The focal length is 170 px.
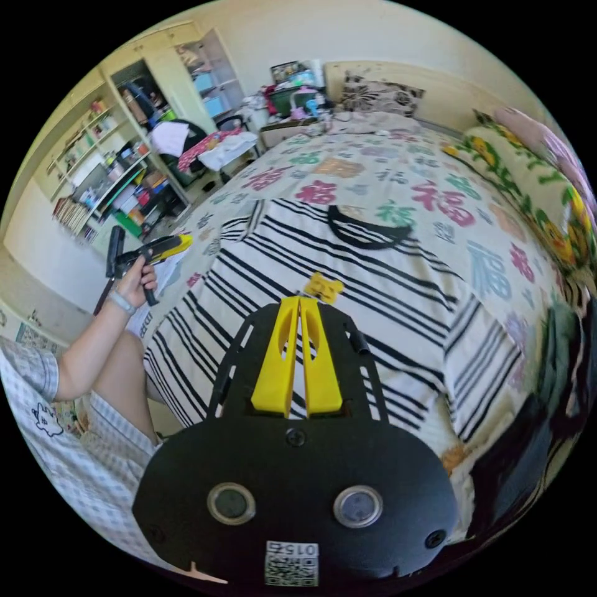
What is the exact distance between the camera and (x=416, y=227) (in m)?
0.375

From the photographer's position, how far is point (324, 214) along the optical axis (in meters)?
0.454

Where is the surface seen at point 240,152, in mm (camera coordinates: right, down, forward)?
(-455, -1164, 1005)

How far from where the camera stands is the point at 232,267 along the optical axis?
1.447 feet

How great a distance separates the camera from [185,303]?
443 millimetres

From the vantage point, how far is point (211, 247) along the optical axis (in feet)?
1.690

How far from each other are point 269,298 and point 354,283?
185 millimetres

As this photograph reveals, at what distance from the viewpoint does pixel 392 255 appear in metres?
0.351

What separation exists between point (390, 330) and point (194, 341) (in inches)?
17.38

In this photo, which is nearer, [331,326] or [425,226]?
[331,326]

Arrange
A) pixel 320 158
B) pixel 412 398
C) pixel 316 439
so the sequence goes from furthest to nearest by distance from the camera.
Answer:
pixel 320 158 → pixel 412 398 → pixel 316 439

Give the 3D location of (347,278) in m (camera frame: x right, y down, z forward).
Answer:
(0.101, -0.053, 0.356)

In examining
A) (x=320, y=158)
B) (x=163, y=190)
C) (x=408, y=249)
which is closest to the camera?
(x=408, y=249)

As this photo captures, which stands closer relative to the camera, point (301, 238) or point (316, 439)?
point (316, 439)

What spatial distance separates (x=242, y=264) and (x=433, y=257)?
1.571 feet

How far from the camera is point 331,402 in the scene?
0.059 m

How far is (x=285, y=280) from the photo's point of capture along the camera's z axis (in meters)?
0.389

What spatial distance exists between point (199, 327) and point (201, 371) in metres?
0.112

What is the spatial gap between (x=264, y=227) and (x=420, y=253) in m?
0.420

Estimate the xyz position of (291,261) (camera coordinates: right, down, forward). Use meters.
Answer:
(-0.017, -0.100, 0.406)

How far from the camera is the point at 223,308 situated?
399mm

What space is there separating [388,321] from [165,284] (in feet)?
2.249
